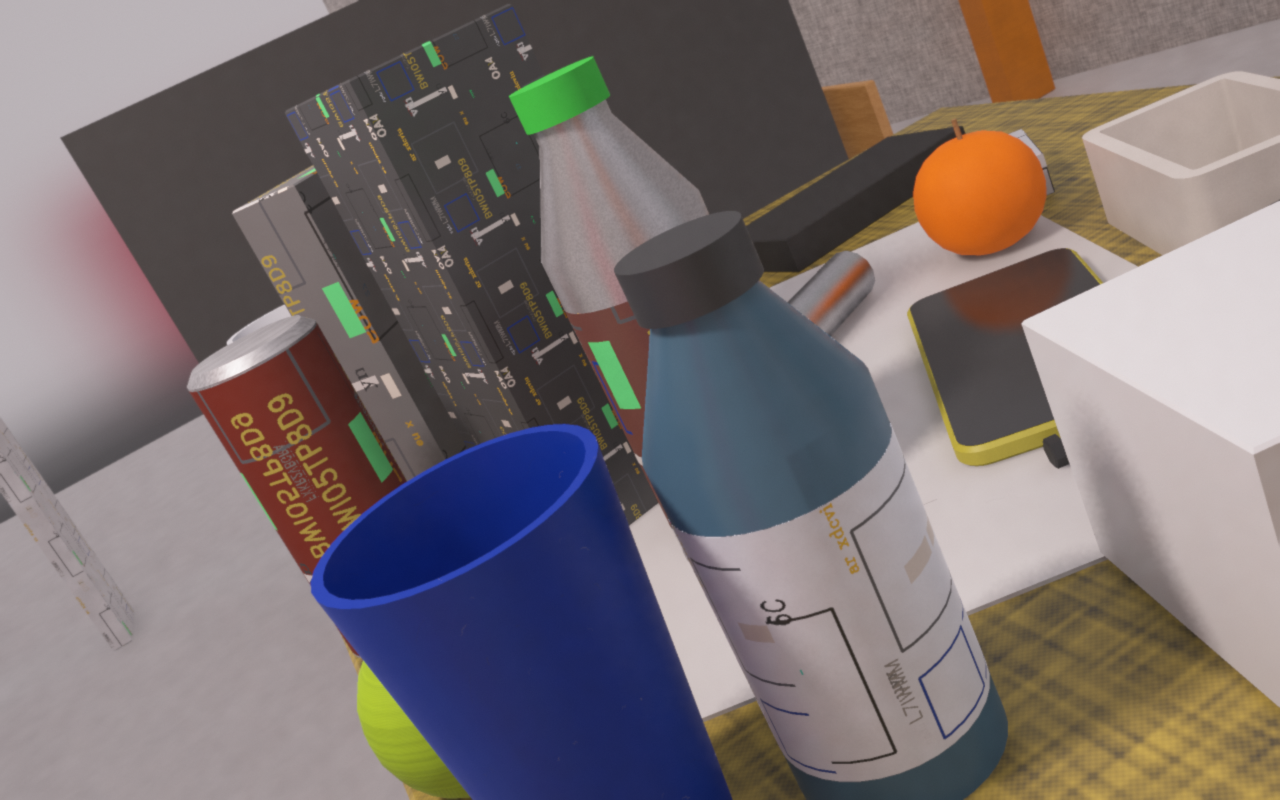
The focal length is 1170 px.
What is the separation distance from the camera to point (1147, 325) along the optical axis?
275 mm

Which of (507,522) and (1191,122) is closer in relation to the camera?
(507,522)

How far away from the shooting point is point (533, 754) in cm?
24.9

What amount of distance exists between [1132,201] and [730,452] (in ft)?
1.116

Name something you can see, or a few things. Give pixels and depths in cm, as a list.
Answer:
- bottle (806, 529): 24.7 cm

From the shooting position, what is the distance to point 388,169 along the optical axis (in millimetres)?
419

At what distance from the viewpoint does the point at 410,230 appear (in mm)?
434

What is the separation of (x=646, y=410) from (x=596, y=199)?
4.95 inches

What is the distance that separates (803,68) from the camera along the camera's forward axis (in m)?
1.058

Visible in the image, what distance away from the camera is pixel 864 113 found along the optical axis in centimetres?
308.9

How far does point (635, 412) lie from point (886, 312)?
21.7cm

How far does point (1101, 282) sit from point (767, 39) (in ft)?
2.068

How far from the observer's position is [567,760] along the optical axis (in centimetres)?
25.1

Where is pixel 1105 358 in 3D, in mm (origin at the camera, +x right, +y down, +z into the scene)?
(107, -10, 269)

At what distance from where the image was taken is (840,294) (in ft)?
1.861

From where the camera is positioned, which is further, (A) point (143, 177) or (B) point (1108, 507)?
(A) point (143, 177)

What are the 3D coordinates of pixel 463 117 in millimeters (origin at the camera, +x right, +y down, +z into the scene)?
(-64, -103, 428)
